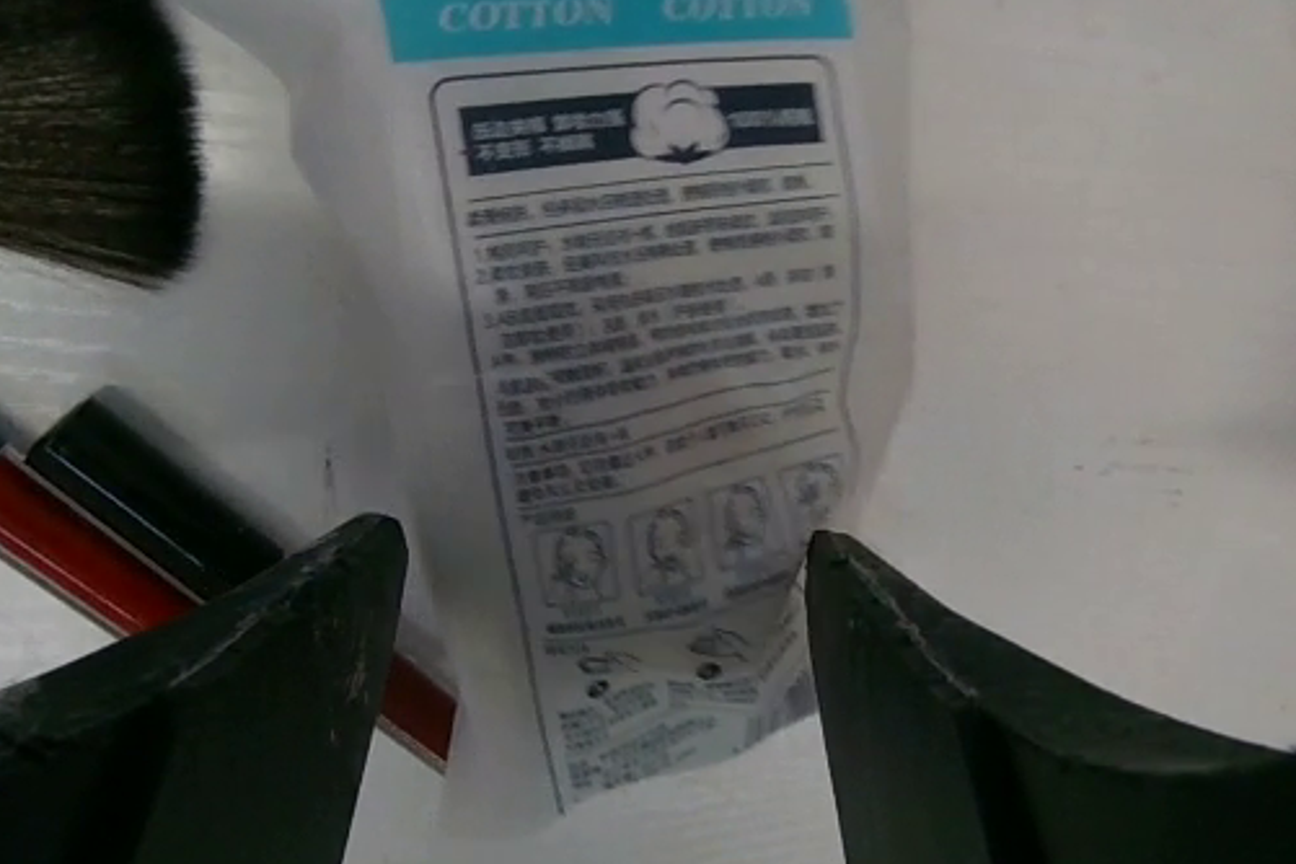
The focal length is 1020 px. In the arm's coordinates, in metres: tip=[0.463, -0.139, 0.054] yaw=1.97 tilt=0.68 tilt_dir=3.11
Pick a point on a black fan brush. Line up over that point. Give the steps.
Black fan brush: pixel (3, 99)
Where the gripper would land: (598, 547)
Error right in the picture ≈ -0.074 m
Error up in the picture ≈ 0.063 m
Picture right, in the arm's axes = (cos(yaw), sin(yaw)) = (cos(1.97), sin(1.97)) = (-0.389, 0.921)
Picture up, in the arm's axes = (-sin(yaw), cos(yaw)) = (-0.921, -0.389)
Move = error right × picture right + error up × picture up = -0.074 × (-0.389, 0.921) + 0.063 × (-0.921, -0.389) = (-0.029, -0.093) m
Goal = tip + move = (0.463, -0.139) + (-0.029, -0.093) = (0.434, -0.232) m
Distance to move = √((-0.029)² + (-0.093)²) = 0.097 m
Already lined up (within 0.02 m)? 0.097 ≥ 0.02, so no
